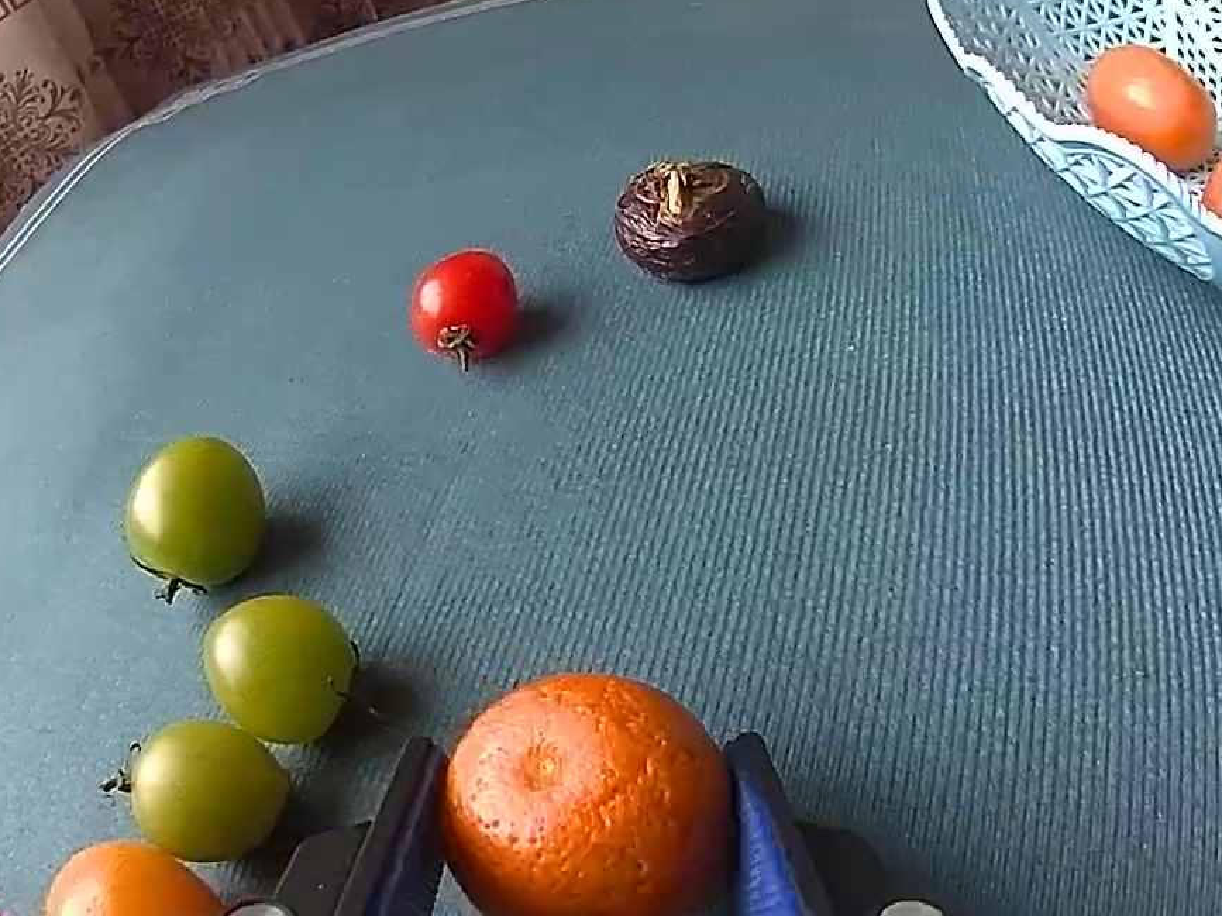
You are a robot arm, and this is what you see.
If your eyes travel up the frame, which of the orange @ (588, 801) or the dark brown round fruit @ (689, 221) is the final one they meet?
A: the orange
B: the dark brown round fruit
B: the dark brown round fruit

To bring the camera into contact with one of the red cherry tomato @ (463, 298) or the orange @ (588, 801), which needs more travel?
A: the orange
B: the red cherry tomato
B: the red cherry tomato

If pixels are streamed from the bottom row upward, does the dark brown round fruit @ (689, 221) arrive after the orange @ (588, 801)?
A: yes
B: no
A: yes

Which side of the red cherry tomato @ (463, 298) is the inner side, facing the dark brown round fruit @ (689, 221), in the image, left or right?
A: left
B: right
B: right

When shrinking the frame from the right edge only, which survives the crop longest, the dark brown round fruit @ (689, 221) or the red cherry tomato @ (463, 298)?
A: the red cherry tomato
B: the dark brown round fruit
A: the red cherry tomato

